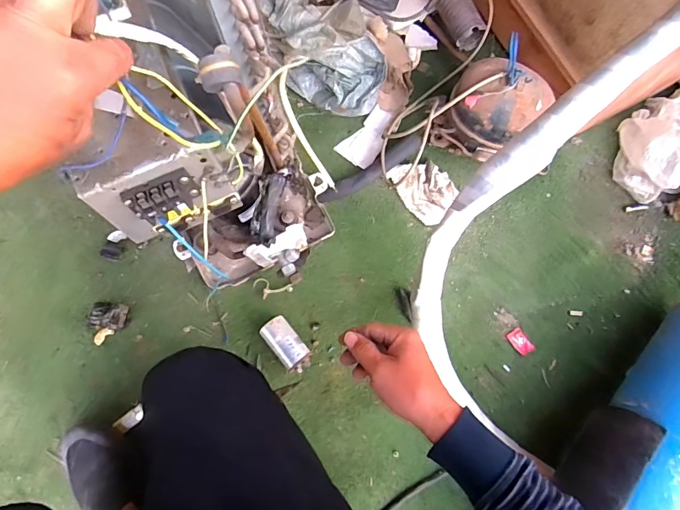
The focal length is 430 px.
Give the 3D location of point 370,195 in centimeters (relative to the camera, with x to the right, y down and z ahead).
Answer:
(6.1, -11.8, 84.3)

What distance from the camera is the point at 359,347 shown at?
475mm

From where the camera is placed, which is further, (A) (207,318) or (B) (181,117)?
(A) (207,318)

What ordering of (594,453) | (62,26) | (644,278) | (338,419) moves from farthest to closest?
(644,278) > (338,419) > (594,453) > (62,26)

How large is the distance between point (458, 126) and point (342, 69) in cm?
25.8

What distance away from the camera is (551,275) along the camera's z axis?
82.0cm

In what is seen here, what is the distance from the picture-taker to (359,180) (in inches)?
32.88

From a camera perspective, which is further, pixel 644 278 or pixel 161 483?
pixel 644 278

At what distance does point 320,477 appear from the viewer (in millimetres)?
506

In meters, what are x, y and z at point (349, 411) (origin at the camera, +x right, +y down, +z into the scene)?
(0.017, 0.272, 0.740)

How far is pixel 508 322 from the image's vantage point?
2.633 feet

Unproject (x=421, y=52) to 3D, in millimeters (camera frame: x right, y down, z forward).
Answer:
(175, -433, 909)

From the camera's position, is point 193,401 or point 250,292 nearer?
point 193,401

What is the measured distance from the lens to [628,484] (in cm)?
57.4

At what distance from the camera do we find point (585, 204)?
2.795 feet

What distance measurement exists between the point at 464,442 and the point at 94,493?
1.957 ft

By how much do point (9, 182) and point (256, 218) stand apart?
1.097ft

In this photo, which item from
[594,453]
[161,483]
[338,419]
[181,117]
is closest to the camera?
[181,117]

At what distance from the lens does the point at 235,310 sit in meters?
0.799

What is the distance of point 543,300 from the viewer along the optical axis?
2.674 feet

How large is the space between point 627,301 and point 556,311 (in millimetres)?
140

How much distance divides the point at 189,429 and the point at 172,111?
359 mm

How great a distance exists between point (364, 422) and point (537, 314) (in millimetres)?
386
